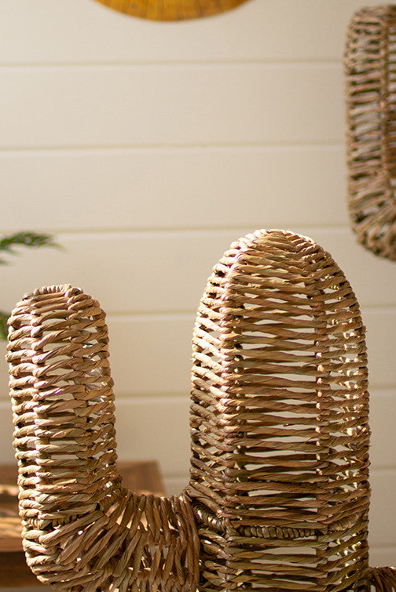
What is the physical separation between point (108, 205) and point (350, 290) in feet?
4.00

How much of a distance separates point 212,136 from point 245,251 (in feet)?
4.01

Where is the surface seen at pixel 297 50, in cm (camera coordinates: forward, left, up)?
(173, -20, 49)

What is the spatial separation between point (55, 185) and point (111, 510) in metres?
1.24

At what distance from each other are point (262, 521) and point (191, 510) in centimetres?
6

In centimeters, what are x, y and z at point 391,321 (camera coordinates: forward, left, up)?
(179, -39, -5)

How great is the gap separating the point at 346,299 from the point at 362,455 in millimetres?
99

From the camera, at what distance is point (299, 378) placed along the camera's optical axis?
5.40 ft

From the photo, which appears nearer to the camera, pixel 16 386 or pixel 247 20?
pixel 16 386

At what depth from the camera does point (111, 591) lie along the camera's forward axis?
55 cm

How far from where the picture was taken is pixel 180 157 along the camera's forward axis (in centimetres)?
173

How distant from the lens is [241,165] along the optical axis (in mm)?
1740

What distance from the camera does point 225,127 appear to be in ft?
5.69

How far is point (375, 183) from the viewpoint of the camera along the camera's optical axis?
100cm

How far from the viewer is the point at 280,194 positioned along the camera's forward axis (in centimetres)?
175

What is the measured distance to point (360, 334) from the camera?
21.9 inches

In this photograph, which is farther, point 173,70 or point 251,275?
point 173,70

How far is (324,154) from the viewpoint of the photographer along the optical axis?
175 centimetres

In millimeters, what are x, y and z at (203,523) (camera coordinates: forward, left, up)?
(561, -4, -143)

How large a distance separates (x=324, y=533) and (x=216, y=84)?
4.29 feet

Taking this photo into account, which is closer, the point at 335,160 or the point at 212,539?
the point at 212,539
